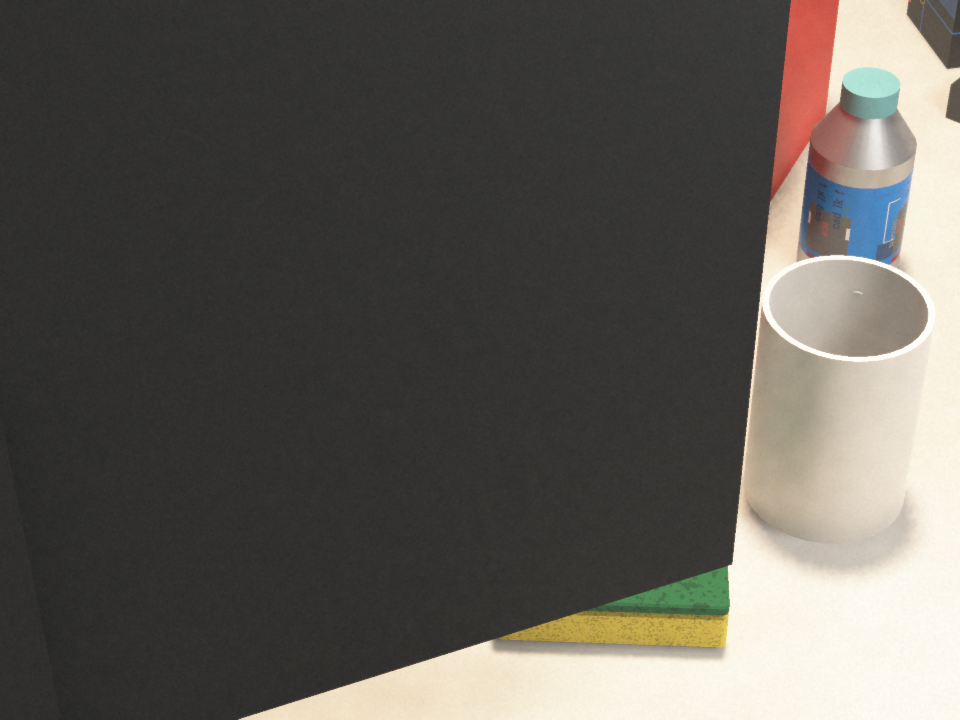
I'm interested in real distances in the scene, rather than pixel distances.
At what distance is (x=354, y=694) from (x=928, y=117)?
0.567 metres

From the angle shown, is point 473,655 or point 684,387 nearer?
point 684,387

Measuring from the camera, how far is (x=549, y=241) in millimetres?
715

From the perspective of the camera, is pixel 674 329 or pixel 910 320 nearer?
pixel 674 329

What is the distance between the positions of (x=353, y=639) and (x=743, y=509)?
0.277m

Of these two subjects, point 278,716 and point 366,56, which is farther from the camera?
point 278,716

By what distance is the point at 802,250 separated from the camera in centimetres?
114.5

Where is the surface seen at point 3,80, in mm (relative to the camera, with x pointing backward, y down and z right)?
(-596, -80, -136)

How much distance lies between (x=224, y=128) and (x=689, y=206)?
0.590 feet

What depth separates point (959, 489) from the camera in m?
1.019

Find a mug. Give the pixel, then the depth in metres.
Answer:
(836, 405), 0.936 metres

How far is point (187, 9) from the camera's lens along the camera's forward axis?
1.988 ft

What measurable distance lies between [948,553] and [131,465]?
44.5 centimetres

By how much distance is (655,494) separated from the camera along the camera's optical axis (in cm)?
81.7

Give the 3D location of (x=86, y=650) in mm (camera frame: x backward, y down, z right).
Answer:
(-745, 104, -140)

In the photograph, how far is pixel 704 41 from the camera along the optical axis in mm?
690

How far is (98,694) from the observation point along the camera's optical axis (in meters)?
0.761

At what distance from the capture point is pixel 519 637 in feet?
3.084
